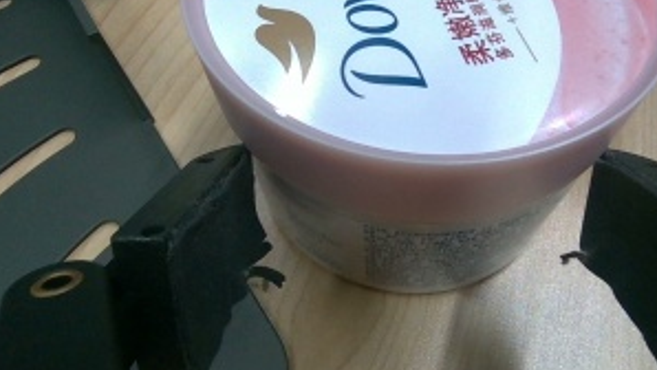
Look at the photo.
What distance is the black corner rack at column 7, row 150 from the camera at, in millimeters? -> 161 mm
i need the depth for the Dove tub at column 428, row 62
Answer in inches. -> 2.8 in
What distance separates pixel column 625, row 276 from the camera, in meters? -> 0.076 m
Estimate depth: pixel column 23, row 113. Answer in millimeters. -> 168 mm
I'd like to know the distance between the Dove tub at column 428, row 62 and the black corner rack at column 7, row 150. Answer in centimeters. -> 14.7 cm
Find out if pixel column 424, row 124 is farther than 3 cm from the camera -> yes
